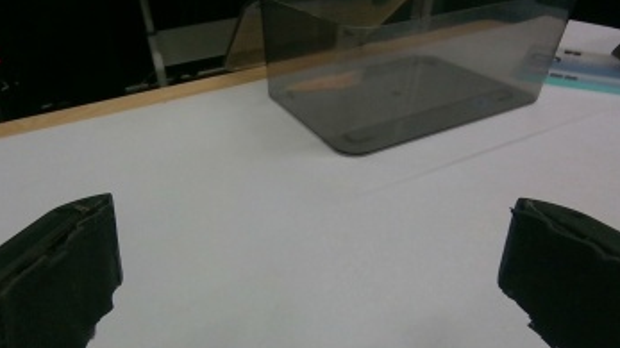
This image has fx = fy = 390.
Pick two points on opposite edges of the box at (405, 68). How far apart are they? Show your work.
Real size ≈ 25.2 cm
Endpoints: (268, 68), (547, 68)
Size in pixels = 547 − 268 = 279 px
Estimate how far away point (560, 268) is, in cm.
7.5
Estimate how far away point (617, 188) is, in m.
0.261
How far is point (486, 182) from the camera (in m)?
0.274
